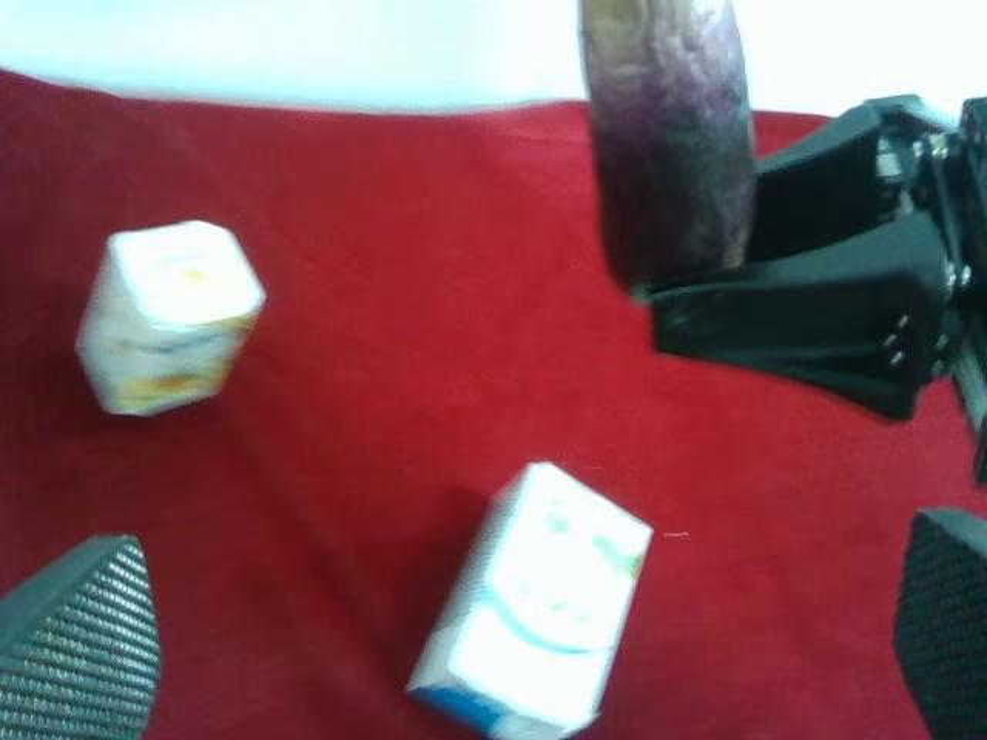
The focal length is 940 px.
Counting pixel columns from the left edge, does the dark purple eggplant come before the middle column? no
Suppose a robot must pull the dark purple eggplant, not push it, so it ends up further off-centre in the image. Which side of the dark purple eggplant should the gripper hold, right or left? right
